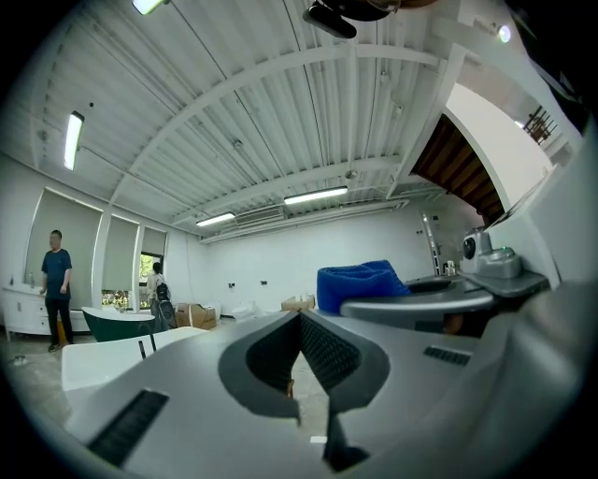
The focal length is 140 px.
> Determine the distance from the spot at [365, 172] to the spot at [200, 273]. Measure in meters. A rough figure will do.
5.3
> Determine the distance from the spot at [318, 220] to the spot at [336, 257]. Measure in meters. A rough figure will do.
1.1
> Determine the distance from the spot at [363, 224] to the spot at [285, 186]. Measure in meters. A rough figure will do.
2.3
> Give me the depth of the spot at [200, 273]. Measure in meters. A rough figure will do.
4.0
